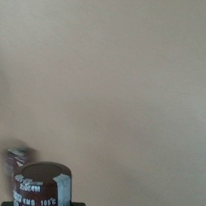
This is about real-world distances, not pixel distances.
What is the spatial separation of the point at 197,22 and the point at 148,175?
0.528ft

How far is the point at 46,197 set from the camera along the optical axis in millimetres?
134

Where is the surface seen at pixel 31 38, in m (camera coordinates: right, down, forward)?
(-0.071, -0.064, 0.289)

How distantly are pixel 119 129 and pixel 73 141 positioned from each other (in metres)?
0.049

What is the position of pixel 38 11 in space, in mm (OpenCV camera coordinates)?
(-63, -89, 285)

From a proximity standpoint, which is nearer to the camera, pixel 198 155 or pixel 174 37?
pixel 174 37

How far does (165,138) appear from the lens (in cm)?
31.3

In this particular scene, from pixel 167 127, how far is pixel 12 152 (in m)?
0.162

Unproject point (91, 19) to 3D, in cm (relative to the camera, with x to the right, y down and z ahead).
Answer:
(-1.2, -8.1, 29.0)

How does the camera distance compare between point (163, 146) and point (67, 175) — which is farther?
point (163, 146)

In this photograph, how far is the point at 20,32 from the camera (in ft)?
0.943

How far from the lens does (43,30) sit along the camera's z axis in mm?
288

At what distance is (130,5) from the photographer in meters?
0.290

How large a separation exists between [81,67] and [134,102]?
0.212ft

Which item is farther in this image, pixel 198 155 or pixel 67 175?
pixel 198 155

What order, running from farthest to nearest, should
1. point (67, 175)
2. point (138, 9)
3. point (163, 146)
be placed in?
point (163, 146) > point (138, 9) > point (67, 175)

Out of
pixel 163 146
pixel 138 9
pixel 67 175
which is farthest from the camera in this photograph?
pixel 163 146

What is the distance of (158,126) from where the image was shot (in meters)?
0.310

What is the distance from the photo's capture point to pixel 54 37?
0.290 m

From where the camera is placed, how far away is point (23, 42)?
0.289 meters

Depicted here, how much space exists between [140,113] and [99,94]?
4.6 cm

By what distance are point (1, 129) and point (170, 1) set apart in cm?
21.0

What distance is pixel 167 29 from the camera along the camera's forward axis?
296mm
